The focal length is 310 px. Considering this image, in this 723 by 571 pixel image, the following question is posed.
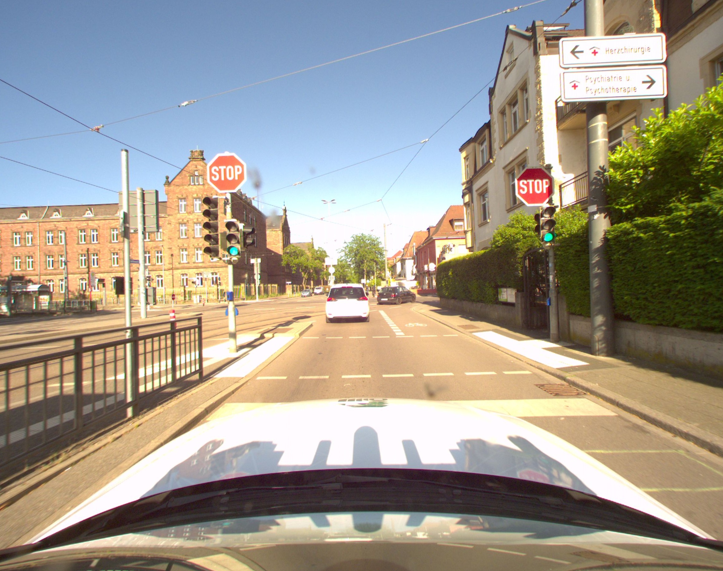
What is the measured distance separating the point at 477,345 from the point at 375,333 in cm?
321

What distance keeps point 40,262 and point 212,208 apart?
61.9 meters

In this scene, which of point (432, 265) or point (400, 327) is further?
point (432, 265)

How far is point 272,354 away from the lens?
6.76 meters

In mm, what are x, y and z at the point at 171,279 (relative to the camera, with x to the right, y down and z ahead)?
(-28926, -982, 46396)

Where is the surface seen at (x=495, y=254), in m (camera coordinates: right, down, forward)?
(4.58, -1.05, 10.47)

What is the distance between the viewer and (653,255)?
4.74m

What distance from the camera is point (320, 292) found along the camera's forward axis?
71417 millimetres

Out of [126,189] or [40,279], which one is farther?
[40,279]

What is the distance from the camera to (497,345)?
7260 mm

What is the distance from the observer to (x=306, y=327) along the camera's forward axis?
1040 cm

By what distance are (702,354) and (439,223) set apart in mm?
44971

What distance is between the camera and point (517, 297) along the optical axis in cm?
914

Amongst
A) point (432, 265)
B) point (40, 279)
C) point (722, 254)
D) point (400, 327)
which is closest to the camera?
point (722, 254)

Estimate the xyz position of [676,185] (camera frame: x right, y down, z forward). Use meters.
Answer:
(5.11, -1.60, 5.01)

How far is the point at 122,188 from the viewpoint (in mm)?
3425

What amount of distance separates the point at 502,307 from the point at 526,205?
4066 millimetres

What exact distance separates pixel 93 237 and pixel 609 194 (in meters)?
63.3

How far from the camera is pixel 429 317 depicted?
539 inches

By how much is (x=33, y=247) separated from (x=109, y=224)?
12468 mm

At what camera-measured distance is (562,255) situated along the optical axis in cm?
683

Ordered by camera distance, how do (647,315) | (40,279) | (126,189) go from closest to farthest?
1. (126,189)
2. (647,315)
3. (40,279)

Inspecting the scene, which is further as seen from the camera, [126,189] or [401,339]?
[401,339]
